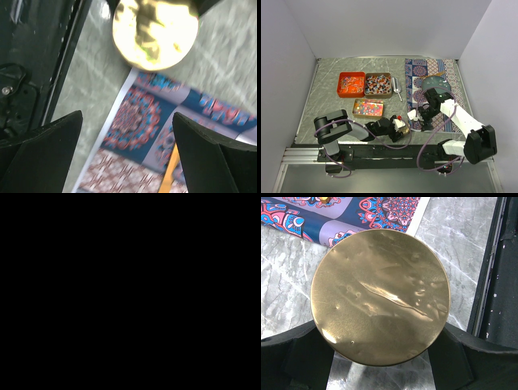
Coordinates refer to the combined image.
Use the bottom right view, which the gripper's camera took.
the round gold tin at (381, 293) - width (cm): 7.8
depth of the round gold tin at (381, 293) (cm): 8.7
